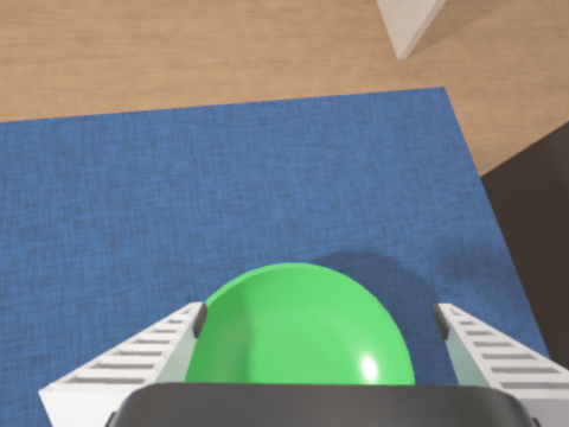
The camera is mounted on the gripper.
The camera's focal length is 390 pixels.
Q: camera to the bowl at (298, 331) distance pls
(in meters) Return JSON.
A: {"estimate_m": 0.262}
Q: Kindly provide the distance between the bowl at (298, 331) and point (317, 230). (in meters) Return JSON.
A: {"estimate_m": 0.074}
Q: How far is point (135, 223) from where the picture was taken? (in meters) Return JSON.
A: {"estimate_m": 0.270}
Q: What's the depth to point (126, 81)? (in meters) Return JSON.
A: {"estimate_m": 1.236}
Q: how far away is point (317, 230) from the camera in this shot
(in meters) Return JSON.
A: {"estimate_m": 0.292}
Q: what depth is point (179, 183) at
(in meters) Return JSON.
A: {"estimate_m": 0.284}
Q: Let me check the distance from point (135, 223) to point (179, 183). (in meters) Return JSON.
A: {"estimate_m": 0.041}
